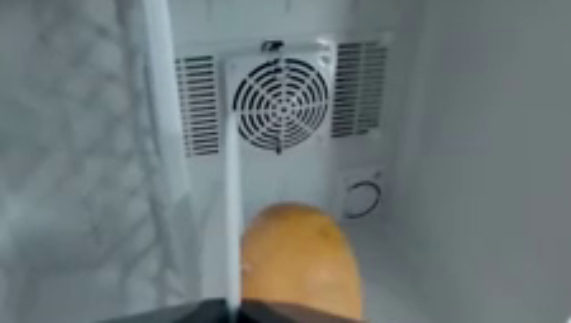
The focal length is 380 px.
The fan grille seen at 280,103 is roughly 7.7 cm across.
